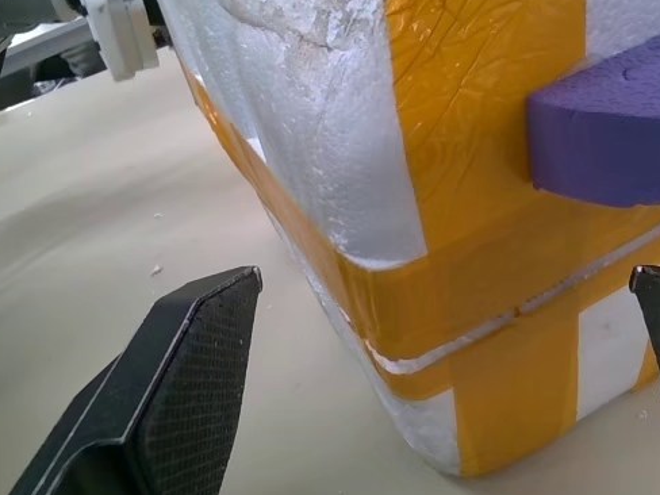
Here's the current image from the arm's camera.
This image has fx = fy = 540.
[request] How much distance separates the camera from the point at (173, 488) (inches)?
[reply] The camera is 2.6 in from the point at (173, 488).
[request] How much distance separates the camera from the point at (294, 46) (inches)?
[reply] The camera is 3.6 in from the point at (294, 46).
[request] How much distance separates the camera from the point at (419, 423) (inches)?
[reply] The camera is 6.7 in from the point at (419, 423).
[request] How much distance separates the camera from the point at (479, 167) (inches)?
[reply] The camera is 3.8 in from the point at (479, 167).
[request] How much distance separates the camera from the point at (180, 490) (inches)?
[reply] The camera is 2.6 in from the point at (180, 490).
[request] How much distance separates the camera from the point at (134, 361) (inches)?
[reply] The camera is 2.7 in from the point at (134, 361).
